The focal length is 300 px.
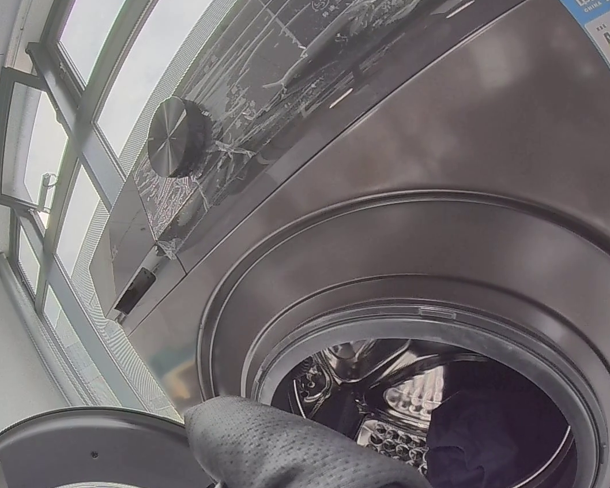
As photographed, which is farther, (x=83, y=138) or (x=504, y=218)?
(x=83, y=138)

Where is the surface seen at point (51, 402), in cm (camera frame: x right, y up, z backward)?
(-287.4, -170.5, -232.0)

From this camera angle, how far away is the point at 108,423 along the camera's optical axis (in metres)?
0.238

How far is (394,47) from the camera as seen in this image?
0.458 feet

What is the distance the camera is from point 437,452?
14.24 inches

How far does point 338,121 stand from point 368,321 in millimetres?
121

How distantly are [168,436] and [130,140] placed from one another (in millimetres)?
1518

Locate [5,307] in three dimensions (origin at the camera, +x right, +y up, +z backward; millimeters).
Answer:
(-3629, -596, -2493)

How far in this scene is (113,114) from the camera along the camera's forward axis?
139.0 cm

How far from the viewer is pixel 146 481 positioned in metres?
0.228

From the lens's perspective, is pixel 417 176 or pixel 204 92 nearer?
pixel 417 176

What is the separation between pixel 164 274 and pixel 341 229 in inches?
7.08

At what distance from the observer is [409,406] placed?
0.506 m

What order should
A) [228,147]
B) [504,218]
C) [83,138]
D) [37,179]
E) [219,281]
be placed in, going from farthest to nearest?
1. [37,179]
2. [83,138]
3. [219,281]
4. [228,147]
5. [504,218]

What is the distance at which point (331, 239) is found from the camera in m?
0.192

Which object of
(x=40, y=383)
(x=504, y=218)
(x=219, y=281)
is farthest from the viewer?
(x=40, y=383)

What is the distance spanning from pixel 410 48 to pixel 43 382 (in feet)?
13.597

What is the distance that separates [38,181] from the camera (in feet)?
6.315

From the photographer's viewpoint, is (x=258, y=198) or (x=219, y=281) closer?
(x=258, y=198)

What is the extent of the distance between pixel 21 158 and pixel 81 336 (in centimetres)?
168.5

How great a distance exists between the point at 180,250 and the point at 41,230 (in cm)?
306.3

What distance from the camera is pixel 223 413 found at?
0.086 meters

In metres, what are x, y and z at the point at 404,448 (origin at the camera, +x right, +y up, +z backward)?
(0.205, -0.376, -0.479)
